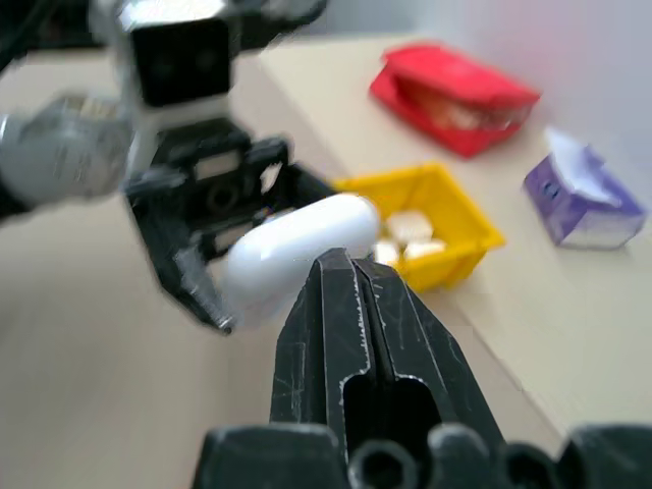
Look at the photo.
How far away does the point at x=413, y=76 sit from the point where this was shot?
59.6 centimetres.
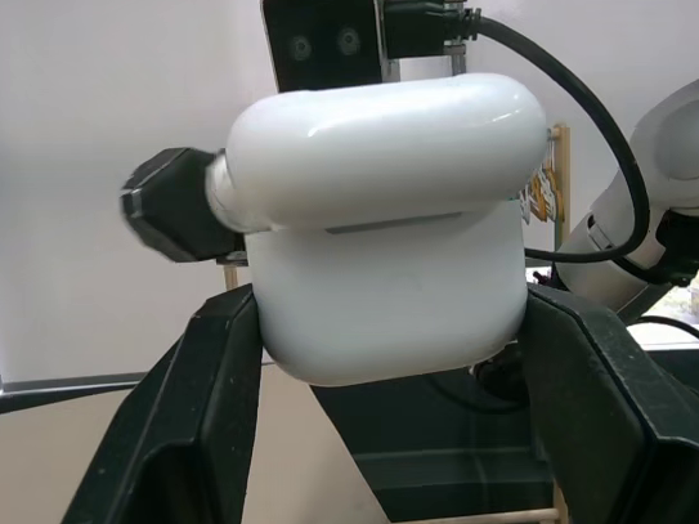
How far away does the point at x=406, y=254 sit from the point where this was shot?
9.0 centimetres.
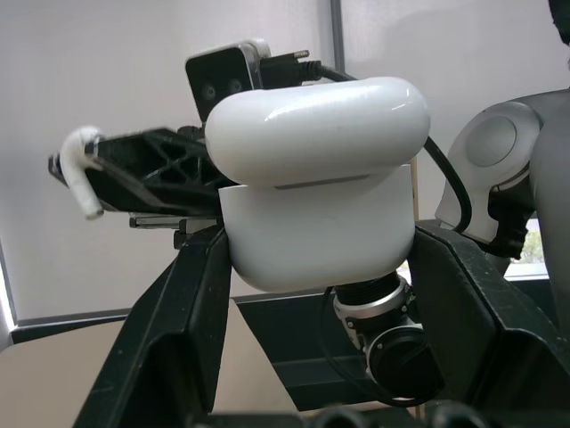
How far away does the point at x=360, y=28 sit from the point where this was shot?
99.4 centimetres.
